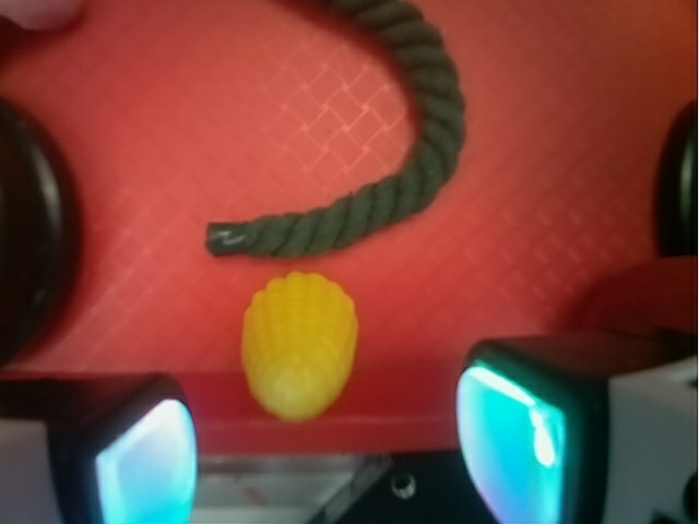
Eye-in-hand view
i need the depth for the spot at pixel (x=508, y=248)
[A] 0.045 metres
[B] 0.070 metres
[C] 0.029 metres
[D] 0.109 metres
D
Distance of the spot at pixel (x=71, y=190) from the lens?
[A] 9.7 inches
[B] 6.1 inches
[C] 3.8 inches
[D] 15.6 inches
C
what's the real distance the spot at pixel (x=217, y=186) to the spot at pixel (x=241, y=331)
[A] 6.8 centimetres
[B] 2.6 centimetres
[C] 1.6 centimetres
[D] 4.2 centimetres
D
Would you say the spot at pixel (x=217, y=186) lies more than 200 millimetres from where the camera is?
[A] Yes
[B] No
B
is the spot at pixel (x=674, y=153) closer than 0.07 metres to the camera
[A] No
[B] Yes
A
